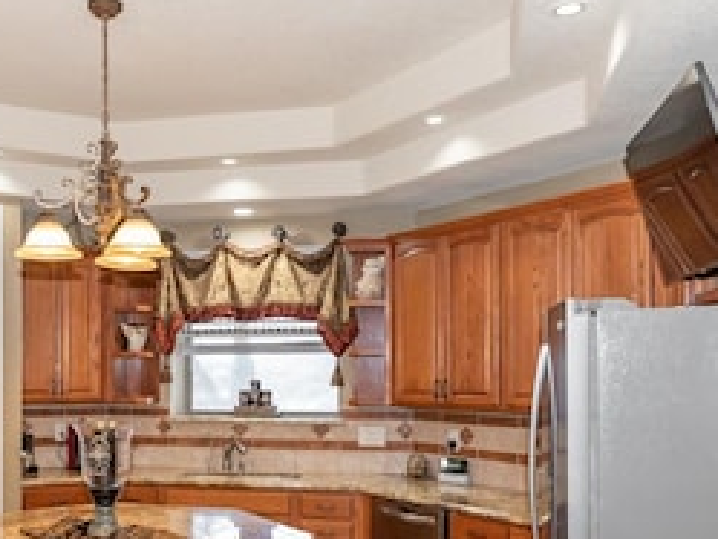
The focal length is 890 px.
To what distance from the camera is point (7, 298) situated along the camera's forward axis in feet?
15.9

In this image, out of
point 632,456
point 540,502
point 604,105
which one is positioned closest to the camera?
point 632,456

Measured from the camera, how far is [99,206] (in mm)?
3293

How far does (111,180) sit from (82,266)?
7.42ft

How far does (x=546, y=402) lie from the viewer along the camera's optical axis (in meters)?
2.85

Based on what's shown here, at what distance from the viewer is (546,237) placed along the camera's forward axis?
4.44 metres

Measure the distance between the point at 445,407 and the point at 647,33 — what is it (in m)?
2.47

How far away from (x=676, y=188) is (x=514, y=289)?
187 cm

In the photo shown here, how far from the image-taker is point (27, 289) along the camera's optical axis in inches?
205

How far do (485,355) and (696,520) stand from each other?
2227 millimetres

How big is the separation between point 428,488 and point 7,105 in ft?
9.94

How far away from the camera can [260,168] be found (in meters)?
5.15

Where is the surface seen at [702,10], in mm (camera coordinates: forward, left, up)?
(2782, -943, 712)

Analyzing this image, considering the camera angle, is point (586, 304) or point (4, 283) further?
point (4, 283)

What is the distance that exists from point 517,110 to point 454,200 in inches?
43.9

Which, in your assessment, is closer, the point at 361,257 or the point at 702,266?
the point at 702,266

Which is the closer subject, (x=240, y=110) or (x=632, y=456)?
(x=632, y=456)

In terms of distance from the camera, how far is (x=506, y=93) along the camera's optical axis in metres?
4.02

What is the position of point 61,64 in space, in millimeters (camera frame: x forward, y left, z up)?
(4029, 1361, 923)

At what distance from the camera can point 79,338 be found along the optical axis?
531cm

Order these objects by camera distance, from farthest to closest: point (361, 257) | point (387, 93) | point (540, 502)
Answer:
1. point (361, 257)
2. point (387, 93)
3. point (540, 502)

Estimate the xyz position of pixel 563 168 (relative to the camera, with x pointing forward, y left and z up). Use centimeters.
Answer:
(458, -96, 46)

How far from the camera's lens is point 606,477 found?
2.46m
